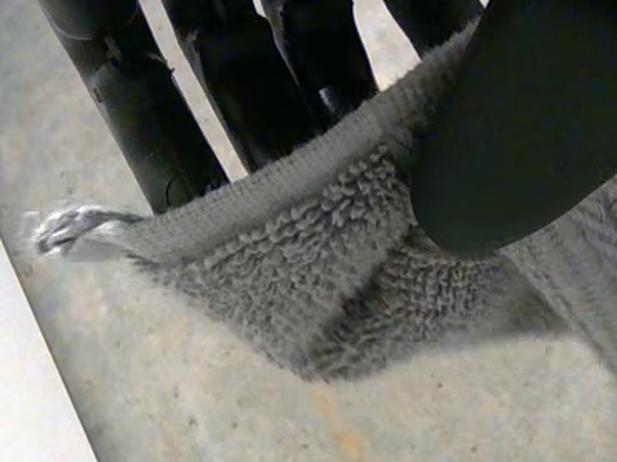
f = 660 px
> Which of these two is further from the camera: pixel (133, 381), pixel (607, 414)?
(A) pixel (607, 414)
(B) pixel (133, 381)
B
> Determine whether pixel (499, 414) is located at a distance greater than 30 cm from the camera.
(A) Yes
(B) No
A
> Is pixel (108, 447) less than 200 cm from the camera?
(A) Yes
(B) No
A
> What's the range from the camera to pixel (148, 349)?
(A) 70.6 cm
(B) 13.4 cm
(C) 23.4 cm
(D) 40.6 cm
A
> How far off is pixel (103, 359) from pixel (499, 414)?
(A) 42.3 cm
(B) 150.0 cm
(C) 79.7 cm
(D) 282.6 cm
A
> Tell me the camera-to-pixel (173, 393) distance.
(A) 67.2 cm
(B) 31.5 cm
A
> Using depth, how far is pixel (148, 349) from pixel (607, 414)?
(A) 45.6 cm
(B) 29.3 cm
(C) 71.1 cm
A
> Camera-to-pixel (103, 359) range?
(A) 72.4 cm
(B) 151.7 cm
A
